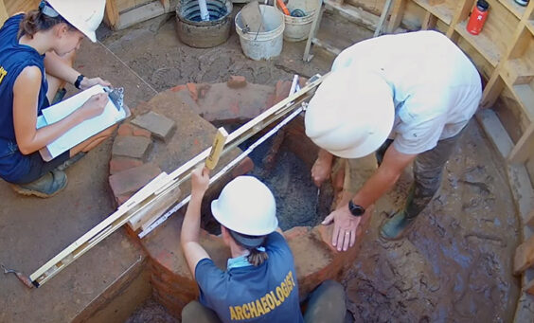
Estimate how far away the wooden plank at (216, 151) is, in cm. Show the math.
Opposite edges: (224, 128), (208, 169)
True size ~ 20.5 cm
Apparent size = sqrt((224 - 208)**2 + (169 - 128)**2) = 44 px
Focal length ~ 510 px
Distance from the camera = focal length * true size / apparent size = 510 * 20.5 / 44 = 237.6 cm
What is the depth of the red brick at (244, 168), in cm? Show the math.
Opposite edges: (233, 176), (252, 160)
True size ~ 15.5 cm
Apparent size = sqrt((252 - 233)**2 + (176 - 160)**2) = 25 px
Distance from the camera = focal length * true size / apparent size = 510 * 15.5 / 25 = 316.2 cm
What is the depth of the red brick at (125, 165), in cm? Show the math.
Opposite edges: (109, 171), (142, 161)
True size ~ 20.9 cm
Apparent size = sqrt((142 - 109)**2 + (171 - 161)**2) = 34 px
Distance from the camera = focal length * true size / apparent size = 510 * 20.9 / 34 = 313.5 cm
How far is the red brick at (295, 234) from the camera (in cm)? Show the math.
Opposite edges: (284, 237), (308, 227)
True size ~ 15.0 cm
Apparent size = sqrt((308 - 284)**2 + (237 - 227)**2) = 26 px
Distance from the camera = focal length * true size / apparent size = 510 * 15.0 / 26 = 294.2 cm
